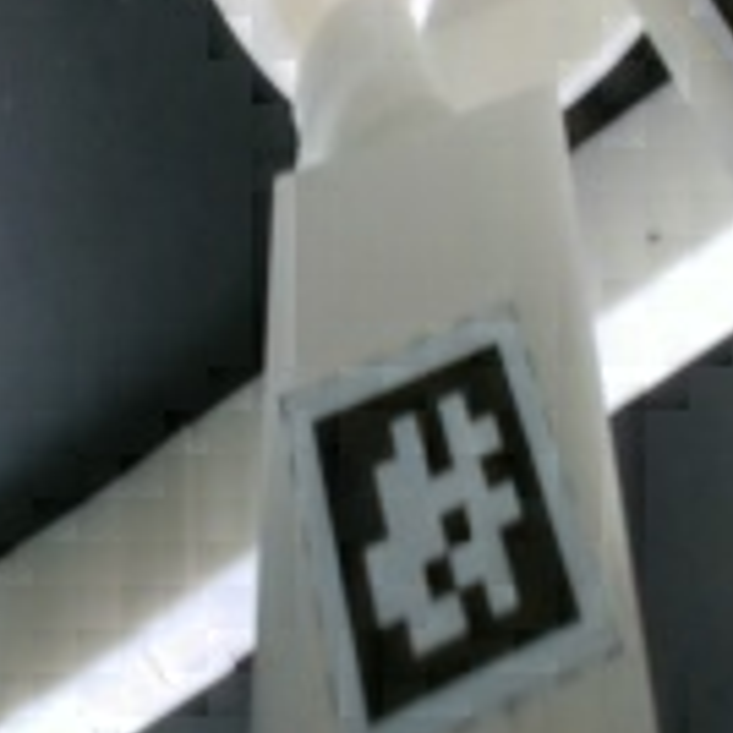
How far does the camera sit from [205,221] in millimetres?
198

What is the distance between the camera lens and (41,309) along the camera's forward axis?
0.200 m

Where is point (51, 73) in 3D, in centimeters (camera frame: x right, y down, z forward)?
(-6.3, -3.3, 17.6)

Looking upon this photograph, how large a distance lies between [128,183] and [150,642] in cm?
6.2

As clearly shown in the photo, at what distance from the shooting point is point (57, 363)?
0.680 feet

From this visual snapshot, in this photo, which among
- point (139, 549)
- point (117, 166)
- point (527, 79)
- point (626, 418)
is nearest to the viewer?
point (527, 79)

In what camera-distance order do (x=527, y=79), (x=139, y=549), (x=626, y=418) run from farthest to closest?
1. (x=626, y=418)
2. (x=139, y=549)
3. (x=527, y=79)

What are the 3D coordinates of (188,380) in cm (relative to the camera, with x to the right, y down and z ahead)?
(-4.4, 0.2, 21.6)

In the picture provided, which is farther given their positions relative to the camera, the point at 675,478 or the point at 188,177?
the point at 675,478

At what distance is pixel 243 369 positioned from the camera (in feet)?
0.717

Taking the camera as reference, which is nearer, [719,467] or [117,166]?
[117,166]

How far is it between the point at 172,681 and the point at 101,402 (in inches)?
1.67

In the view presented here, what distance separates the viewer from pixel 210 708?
0.910 feet

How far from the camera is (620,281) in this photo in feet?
0.610

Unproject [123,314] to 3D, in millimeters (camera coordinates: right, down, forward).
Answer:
(-57, -7, 205)

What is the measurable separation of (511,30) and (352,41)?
0.066 m

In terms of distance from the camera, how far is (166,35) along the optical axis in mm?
177

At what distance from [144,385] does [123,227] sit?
0.029 metres

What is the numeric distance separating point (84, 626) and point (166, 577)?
0.023 meters

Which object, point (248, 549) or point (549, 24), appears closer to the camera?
point (549, 24)

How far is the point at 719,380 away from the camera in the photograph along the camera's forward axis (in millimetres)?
253

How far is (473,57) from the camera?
0.166 m

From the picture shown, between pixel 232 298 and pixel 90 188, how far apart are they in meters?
0.035
